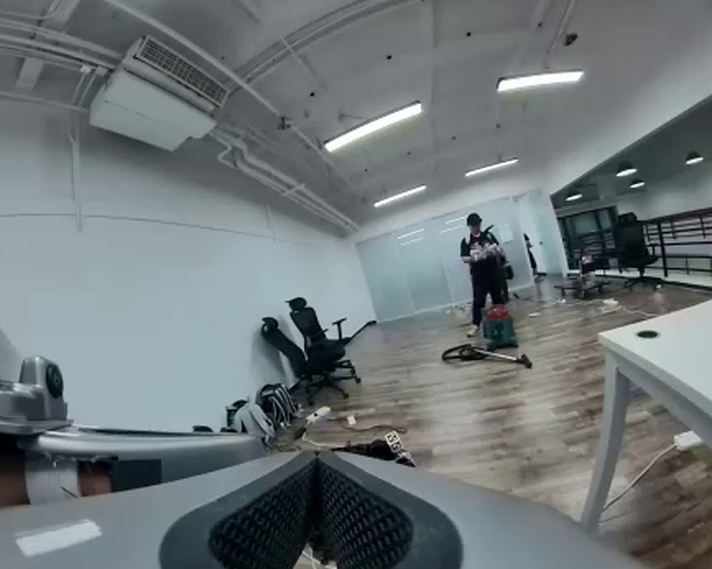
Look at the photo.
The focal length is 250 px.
Q1. What's the distance from my viewpoint to pixel 147,209 in metres? Format: JSON
A1. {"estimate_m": 1.6}

Q2. I want to know how far pixel 94,254 is from the camera. (in metres) Format: JSON
A2. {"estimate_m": 1.2}

Q3. Let me know the depth of pixel 406,314. (in metres) Format: JSON
A3. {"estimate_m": 5.8}

Q4. For this photo, is pixel 484,140 or pixel 495,117 closer to the camera? Format: JSON
A4. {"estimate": "pixel 495,117"}

